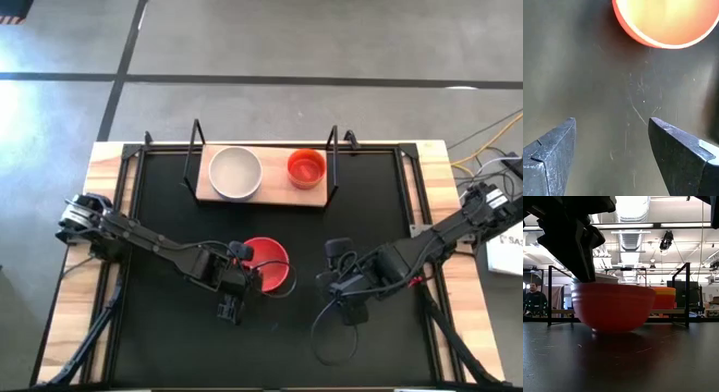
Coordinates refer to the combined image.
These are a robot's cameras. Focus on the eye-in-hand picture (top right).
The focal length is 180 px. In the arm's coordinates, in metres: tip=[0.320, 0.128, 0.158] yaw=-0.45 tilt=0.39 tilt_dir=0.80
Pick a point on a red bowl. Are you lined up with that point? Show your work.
Red bowl: at (669, 19)
Going straight down, the gripper lands at: (592, 111)
Gap right in the picture ≈ 0.118 m
Gap up in the picture ≈ 0.145 m
Picture right, in the arm's axes = (cos(yaw), sin(yaw)) = (cos(-0.45), sin(-0.45)) = (0.900, -0.435)
Picture up, in the arm's axes = (-sin(yaw), cos(yaw)) = (0.435, 0.900)
Move = gap right · picture right + gap up · picture up = 0.118 · (0.900, -0.435) + 0.145 · (0.435, 0.900) = (0.169, 0.079) m
New position = tip + move = (0.320, 0.128) + (0.169, 0.079) = (0.489, 0.207) m
Distance to move = √(0.169² + 0.079²) = 0.187 m
Lined up (within 0.02 m)? 0.187 ≥ 0.02, so no
